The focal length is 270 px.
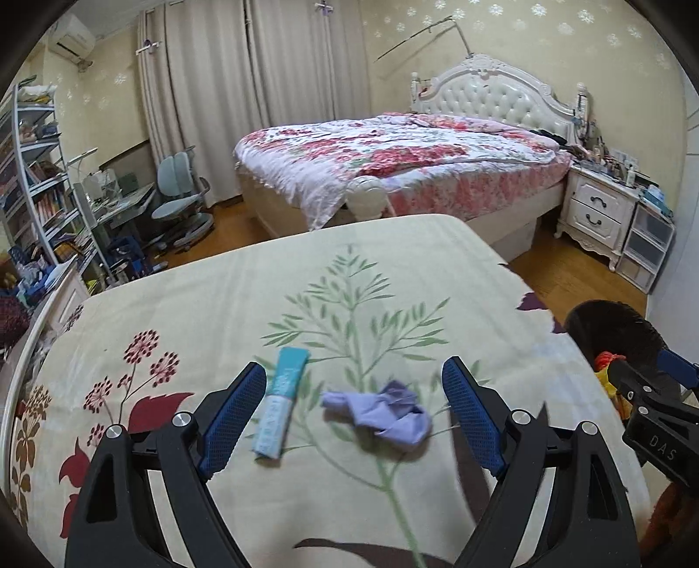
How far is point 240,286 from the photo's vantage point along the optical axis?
11.82 inches

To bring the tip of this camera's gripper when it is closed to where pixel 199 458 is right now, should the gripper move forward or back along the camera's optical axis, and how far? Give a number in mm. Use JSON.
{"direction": "back", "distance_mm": 73}

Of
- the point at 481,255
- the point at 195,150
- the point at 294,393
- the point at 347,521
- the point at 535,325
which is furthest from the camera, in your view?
the point at 195,150

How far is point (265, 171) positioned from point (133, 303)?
2.818 feet

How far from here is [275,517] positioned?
0.115m

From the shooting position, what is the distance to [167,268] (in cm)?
167.3

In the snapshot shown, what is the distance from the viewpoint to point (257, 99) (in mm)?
2057

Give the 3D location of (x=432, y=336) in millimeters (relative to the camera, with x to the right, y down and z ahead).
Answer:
(68, 36, 216)

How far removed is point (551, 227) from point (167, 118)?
3.411m

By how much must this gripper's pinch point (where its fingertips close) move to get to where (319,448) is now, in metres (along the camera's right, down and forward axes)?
(-0.020, 0.065, 0.022)

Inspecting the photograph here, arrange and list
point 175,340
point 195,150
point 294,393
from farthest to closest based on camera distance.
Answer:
point 195,150, point 175,340, point 294,393

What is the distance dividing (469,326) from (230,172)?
282.9 centimetres

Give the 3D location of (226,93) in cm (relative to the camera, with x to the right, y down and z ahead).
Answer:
(-121.6, -194.5, 185.7)

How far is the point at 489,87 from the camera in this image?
5.095 ft

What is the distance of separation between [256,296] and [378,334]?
5.61 inches

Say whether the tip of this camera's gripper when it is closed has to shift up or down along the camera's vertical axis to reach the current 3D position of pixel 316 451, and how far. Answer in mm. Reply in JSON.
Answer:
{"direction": "down", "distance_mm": 67}

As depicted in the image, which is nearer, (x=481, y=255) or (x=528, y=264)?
(x=481, y=255)

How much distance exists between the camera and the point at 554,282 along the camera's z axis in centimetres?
114.3

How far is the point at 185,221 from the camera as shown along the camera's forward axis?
6.864 feet

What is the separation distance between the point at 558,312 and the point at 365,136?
1.234 metres

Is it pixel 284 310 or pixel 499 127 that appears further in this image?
pixel 499 127

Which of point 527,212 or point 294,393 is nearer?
point 294,393

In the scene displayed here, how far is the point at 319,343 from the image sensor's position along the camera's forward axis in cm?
22.3

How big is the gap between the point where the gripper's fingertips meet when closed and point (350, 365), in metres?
0.075

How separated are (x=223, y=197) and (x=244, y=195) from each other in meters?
0.676

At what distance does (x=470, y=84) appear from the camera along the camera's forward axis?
169.1 cm

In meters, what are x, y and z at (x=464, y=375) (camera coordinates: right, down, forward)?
(0.045, 0.032, 0.096)
